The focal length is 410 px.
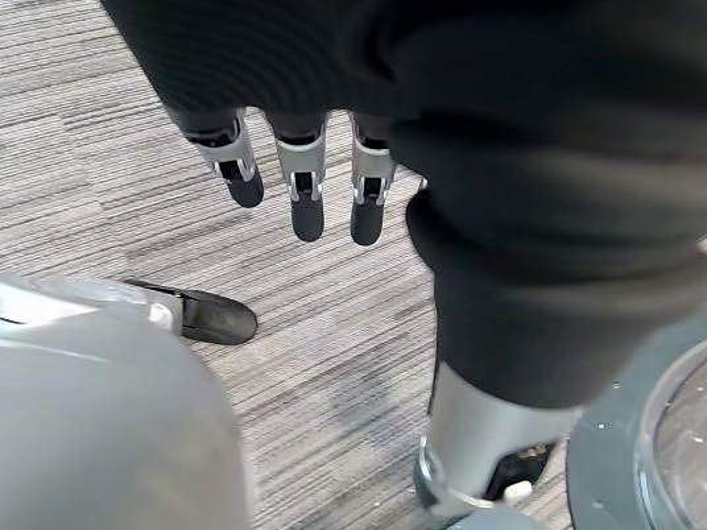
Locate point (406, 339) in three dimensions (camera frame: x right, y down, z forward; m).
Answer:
(0.080, 0.113, 0.615)

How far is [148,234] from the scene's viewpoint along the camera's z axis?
20.67 inches

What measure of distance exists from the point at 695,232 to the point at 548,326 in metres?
0.021

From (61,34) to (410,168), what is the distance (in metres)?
0.642

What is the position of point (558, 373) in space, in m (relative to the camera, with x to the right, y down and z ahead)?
(0.034, 0.018, 0.068)

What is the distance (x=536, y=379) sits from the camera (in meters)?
0.070

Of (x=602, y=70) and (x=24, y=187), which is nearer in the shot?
(x=602, y=70)

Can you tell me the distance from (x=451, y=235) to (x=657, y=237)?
0.088 feet

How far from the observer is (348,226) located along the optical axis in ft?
1.994

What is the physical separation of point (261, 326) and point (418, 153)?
0.513 metres

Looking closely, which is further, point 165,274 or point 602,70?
point 165,274

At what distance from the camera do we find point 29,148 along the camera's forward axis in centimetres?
50.0

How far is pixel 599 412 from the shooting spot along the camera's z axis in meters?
0.445

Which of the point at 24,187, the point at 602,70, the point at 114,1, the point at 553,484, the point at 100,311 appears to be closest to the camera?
the point at 602,70

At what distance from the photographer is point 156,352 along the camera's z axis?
16.4 centimetres

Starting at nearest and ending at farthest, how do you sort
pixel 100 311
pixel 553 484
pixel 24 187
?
pixel 100 311
pixel 24 187
pixel 553 484

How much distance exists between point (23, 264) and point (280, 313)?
1.002ft

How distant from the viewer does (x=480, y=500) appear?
0.092 metres

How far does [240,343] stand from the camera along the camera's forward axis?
1.765ft

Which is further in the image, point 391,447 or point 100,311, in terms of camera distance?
point 391,447

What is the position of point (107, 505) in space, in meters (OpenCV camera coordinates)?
(-0.057, 0.056, 0.091)

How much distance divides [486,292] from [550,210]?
0.051ft

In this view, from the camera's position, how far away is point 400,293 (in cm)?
62.2
